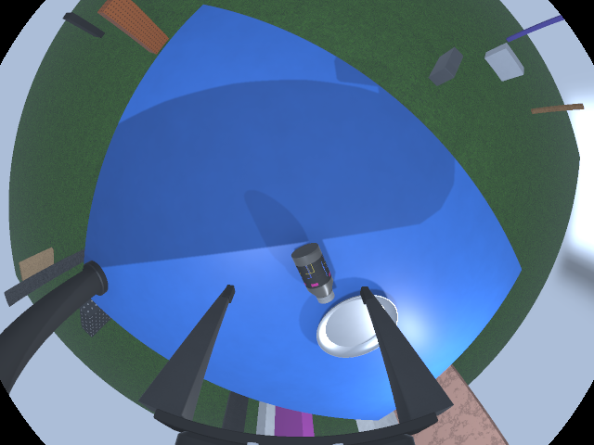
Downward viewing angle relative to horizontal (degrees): 77 deg
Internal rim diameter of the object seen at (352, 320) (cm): 16.8 cm
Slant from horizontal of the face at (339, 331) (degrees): 0 deg
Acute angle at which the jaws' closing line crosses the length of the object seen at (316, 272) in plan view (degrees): 66 deg
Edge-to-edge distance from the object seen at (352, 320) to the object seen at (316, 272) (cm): 2.6 cm
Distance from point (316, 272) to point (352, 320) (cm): 16.4 cm
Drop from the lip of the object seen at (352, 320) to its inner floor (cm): 1.7 cm
